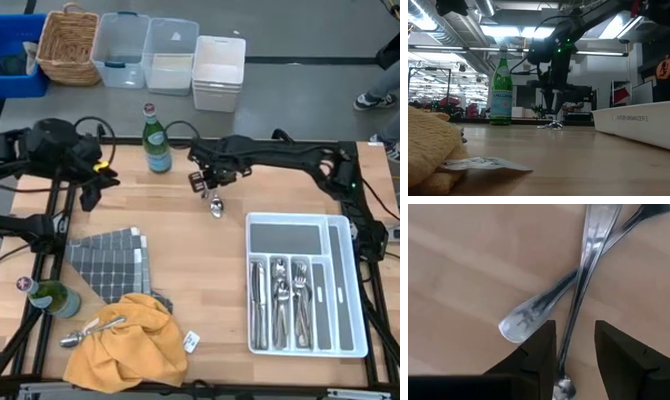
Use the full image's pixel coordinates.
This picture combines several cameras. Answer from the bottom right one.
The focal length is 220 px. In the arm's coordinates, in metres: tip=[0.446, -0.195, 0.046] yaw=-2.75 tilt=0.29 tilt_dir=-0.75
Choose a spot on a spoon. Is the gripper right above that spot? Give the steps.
Spoon: at (593, 236)
Spot straight below the gripper: (579, 314)
Offset right in the image ≈ 0.009 m
Offset up in the image ≈ 0.055 m
Image right, in the arm's axes = (cos(yaw), sin(yaw)) = (cos(-2.75), sin(-2.75)) = (-0.924, -0.382)
Image up, in the arm's axes = (-sin(yaw), cos(yaw)) = (0.382, -0.924)
Move = offset right × image right + offset up × image up = 0.009 × (-0.924, -0.382) + 0.055 × (0.382, -0.924) = (0.013, -0.054) m
Goal = tip + move = (0.446, -0.195) + (0.013, -0.054) = (0.459, -0.249) m
Length of the move = √(0.013² + (-0.054)²) = 0.056 m
Lined up (within 0.02 m)? 0.056 ≥ 0.02, so no
